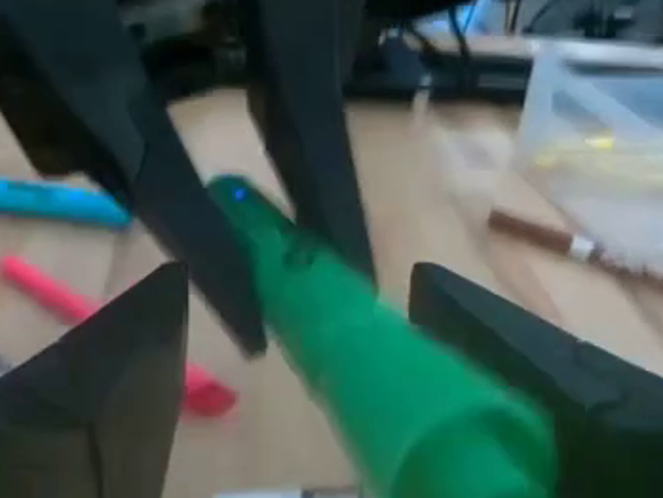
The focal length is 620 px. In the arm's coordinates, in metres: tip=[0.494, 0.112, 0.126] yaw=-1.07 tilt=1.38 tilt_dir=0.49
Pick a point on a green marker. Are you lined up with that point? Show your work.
Green marker: at (382, 352)
Where the gripper would land if lowered straight down: (303, 288)
Gap right in the image ≈ 0.005 m
Gap up in the image ≈ -0.028 m
Image right, in the arm's axes = (cos(yaw), sin(yaw)) = (cos(-1.07), sin(-1.07)) = (0.480, -0.877)
Image up, in the arm's axes = (-sin(yaw), cos(yaw)) = (0.877, 0.480)
Move = gap right × image right + gap up × image up = 0.005 × (0.480, -0.877) + (-0.028) × (0.877, 0.480) = (-0.022, -0.018) m
Target = tip + move = (0.494, 0.112) + (-0.022, -0.018) = (0.472, 0.094) m
Distance to move = √((-0.022)² + (-0.018)²) = 0.028 m
Lined up (within 0.02 m)? 0.028 ≥ 0.02, so no
